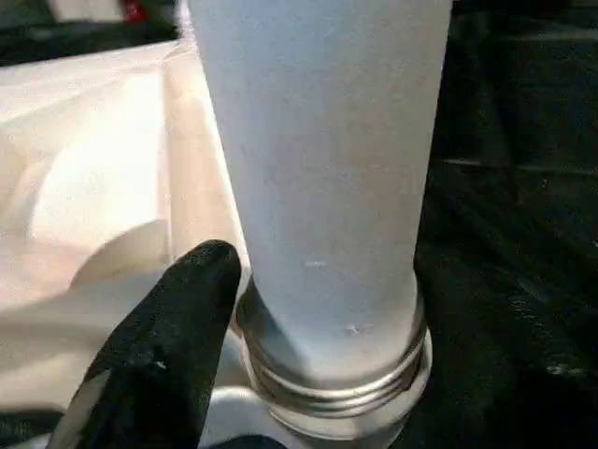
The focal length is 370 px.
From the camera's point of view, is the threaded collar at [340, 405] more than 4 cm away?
Yes
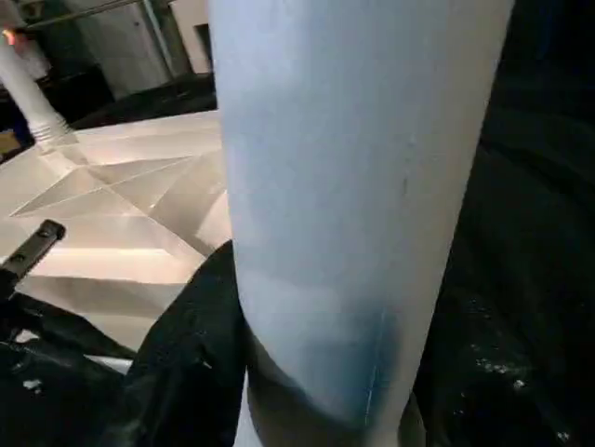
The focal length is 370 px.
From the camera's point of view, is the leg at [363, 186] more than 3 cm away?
Yes
